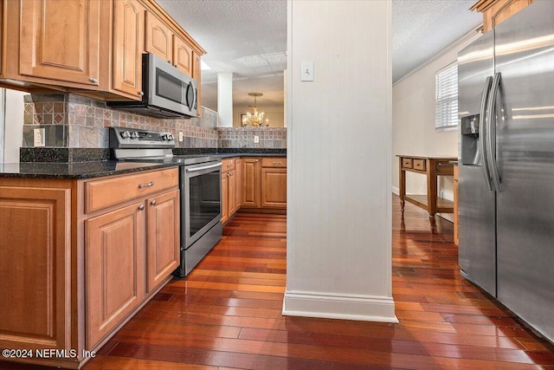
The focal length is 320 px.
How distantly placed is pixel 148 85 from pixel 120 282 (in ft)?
5.03

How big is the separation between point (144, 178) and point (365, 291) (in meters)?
1.38

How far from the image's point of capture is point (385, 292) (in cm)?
180

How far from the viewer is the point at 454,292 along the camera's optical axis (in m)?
2.14

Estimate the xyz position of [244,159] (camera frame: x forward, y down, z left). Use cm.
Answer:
(479, -38, 48)

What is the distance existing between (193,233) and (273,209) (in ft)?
7.75

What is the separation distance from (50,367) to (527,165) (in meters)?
2.42

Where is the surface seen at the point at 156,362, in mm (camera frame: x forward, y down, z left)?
(1426, 782, 532)

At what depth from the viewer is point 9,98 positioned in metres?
1.95

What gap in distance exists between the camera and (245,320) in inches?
70.6

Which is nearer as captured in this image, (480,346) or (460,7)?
(480,346)

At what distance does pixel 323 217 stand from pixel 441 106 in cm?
403

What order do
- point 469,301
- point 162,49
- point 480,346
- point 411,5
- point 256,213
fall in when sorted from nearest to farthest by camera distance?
point 480,346 < point 469,301 < point 162,49 < point 411,5 < point 256,213

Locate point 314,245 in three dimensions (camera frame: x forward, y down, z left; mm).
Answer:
(1854, 347, -216)

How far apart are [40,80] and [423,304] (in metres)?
2.52

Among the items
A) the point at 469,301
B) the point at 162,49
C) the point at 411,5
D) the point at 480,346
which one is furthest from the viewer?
the point at 411,5

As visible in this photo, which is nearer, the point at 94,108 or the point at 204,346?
the point at 204,346

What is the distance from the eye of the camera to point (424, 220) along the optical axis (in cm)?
428

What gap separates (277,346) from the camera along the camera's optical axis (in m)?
1.55

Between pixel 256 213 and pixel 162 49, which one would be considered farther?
pixel 256 213

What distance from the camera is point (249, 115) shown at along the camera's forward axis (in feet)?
27.6

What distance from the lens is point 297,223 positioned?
186 cm

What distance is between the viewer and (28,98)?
2037 millimetres
